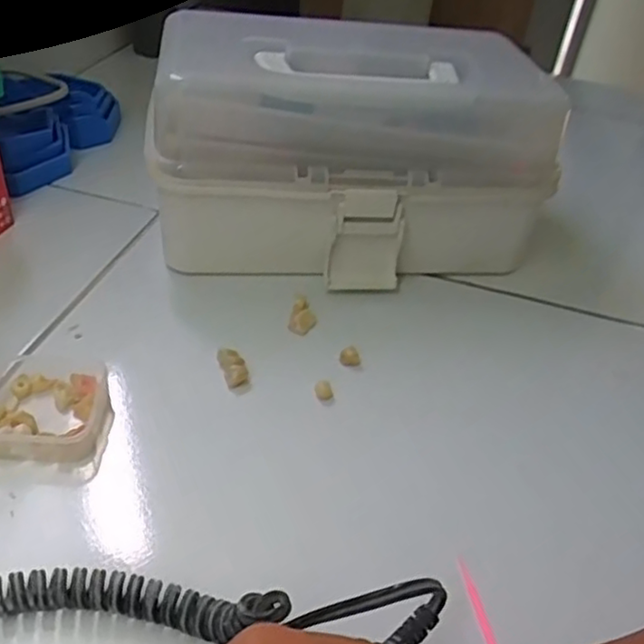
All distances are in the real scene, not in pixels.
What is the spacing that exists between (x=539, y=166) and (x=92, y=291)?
0.292 meters

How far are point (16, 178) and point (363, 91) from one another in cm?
25.8

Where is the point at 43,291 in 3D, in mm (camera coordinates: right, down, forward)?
(-171, -19, 403)

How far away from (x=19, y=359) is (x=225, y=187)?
15.0cm

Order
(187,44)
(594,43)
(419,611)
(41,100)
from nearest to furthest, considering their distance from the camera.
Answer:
(419,611)
(187,44)
(41,100)
(594,43)

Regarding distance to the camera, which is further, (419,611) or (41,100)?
(41,100)

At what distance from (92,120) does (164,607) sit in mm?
414

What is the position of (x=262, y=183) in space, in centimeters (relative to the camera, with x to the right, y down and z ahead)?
(-3.5, -8.2, 39.0)

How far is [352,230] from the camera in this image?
41.1cm

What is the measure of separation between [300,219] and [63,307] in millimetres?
152

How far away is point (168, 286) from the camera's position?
0.425 metres

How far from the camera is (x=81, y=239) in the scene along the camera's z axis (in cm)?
45.2

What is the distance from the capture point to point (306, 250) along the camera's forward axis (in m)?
0.422

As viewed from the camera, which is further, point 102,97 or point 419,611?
point 102,97

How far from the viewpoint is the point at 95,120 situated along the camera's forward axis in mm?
538

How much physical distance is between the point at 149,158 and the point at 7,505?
210 millimetres

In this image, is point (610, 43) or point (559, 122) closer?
point (559, 122)

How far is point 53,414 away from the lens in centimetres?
33.4

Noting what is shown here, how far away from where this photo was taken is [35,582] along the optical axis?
0.834ft

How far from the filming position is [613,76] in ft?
3.791

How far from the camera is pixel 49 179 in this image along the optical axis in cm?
49.7

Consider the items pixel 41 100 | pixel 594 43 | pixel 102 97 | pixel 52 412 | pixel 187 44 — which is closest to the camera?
pixel 52 412

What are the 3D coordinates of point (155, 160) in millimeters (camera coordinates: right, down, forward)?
(-99, -95, 392)
